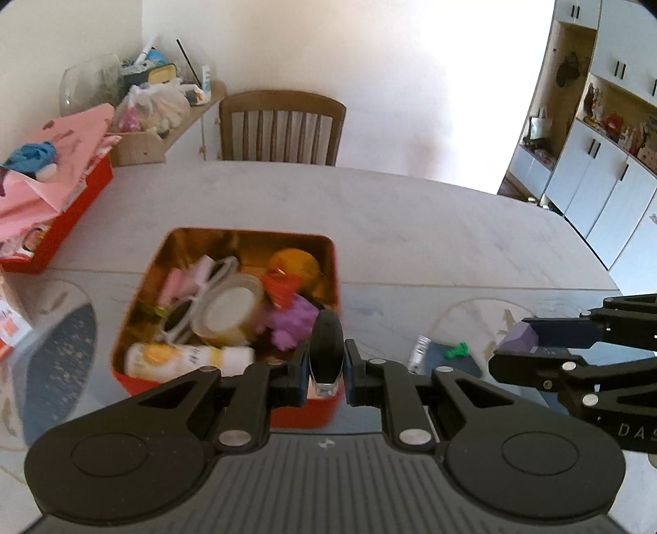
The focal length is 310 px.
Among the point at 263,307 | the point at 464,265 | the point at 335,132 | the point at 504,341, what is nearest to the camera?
the point at 504,341

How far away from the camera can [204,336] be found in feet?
0.809

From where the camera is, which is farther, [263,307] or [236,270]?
[236,270]

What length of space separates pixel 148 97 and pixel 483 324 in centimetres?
78.4

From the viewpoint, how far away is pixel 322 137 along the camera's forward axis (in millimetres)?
1075

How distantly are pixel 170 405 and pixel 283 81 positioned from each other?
46.77 inches

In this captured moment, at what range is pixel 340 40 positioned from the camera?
2.865 feet

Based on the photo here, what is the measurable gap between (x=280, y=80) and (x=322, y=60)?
175 millimetres

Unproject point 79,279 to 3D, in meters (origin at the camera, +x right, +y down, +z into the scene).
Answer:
(-0.332, 0.008, 0.319)

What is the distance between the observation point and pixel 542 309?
37.4cm

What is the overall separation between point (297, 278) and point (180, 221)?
261 mm

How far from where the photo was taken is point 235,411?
0.226 ft

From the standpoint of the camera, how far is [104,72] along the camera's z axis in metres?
0.518

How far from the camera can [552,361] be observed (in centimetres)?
11.3

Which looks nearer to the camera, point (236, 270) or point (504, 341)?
point (504, 341)

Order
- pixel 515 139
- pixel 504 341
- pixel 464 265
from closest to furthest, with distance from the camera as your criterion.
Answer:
pixel 504 341 → pixel 464 265 → pixel 515 139

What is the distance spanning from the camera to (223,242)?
0.329 meters

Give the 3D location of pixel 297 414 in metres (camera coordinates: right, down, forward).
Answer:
(-0.020, 0.106, 0.215)

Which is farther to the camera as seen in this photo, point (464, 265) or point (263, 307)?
point (464, 265)

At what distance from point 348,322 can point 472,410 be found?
0.875 feet

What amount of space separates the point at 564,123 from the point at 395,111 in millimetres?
2402

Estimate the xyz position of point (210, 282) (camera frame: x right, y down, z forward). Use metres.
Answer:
(-0.116, 0.009, 0.297)

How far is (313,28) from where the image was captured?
0.837 meters
